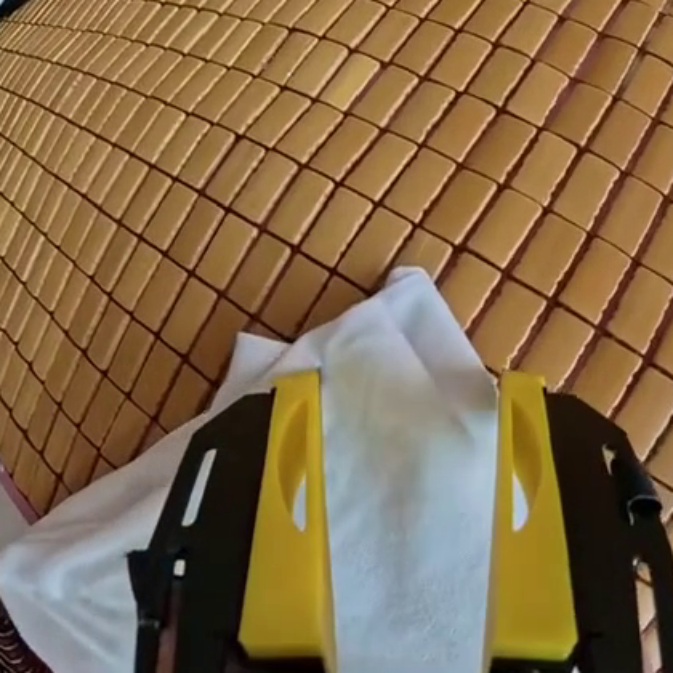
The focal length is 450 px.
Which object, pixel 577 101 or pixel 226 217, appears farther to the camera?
pixel 226 217

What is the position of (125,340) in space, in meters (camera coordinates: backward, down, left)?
(-0.303, 0.001, 0.150)

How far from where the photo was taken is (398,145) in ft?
0.853

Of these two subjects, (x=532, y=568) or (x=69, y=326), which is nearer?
(x=532, y=568)

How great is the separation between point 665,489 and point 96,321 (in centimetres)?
38.3

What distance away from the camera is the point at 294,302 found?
263mm

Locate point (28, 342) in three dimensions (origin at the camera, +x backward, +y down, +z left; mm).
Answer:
(-345, 0, 268)

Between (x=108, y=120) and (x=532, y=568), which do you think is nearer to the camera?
(x=532, y=568)

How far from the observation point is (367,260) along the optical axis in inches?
9.96

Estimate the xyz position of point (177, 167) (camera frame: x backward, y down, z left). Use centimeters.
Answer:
(-31.0, -12.3, 11.8)

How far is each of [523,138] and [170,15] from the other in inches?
13.65

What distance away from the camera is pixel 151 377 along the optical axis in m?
0.291

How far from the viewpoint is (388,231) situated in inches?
9.92

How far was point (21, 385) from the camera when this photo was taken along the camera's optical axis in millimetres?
342

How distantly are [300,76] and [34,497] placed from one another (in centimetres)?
38.9

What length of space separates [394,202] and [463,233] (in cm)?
4.5

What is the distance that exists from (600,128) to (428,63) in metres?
0.118

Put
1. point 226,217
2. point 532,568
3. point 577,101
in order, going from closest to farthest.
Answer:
point 532,568 → point 577,101 → point 226,217

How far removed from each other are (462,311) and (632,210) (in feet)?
0.376

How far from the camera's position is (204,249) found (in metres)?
0.293

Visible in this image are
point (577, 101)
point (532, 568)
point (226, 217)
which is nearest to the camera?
point (532, 568)

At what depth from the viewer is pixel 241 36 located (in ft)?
1.041

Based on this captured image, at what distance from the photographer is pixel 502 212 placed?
0.233 metres
